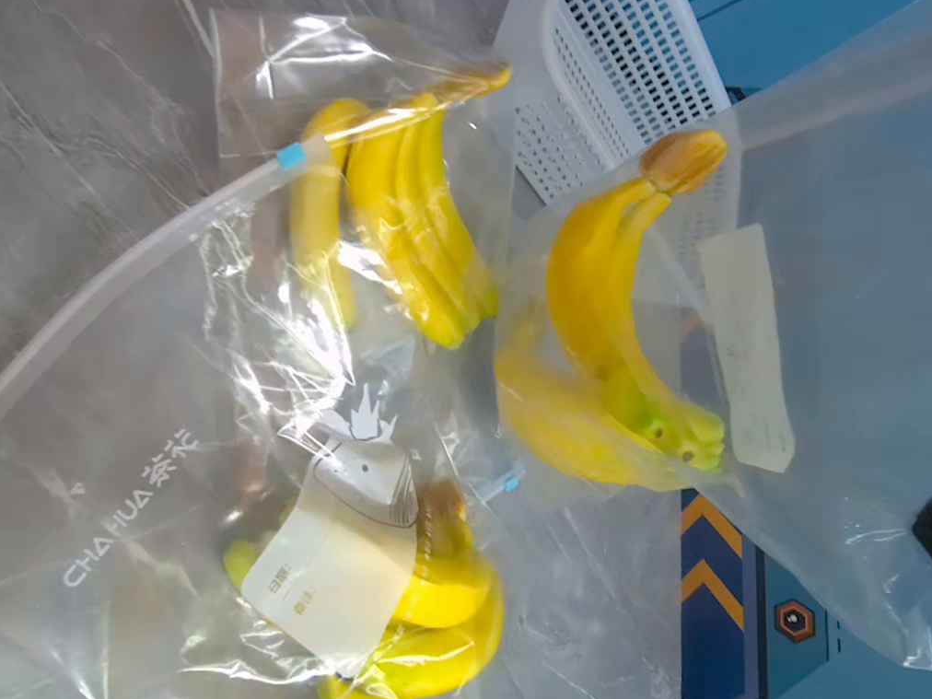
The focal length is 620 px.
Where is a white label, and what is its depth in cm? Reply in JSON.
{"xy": [325, 583], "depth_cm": 29.6}
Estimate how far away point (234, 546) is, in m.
0.34
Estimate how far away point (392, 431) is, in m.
0.42
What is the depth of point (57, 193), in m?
0.30
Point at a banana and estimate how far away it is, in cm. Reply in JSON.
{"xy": [320, 269], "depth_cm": 37.7}
